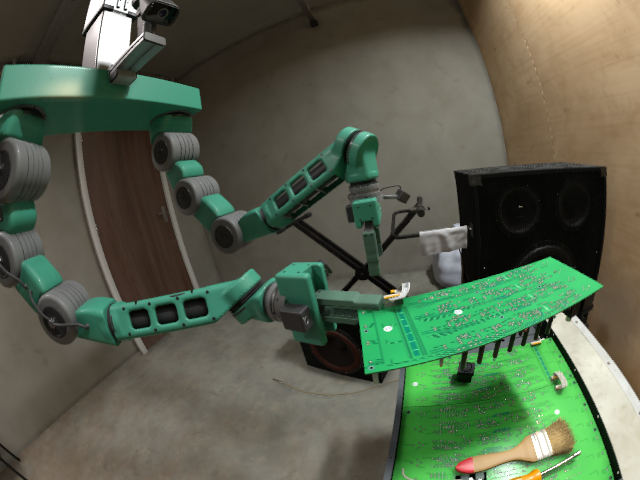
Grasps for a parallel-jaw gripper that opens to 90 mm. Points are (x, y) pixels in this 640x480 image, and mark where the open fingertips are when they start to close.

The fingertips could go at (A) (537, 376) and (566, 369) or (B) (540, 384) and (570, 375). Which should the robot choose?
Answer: B

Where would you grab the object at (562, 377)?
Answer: [[551, 373], [565, 393]]

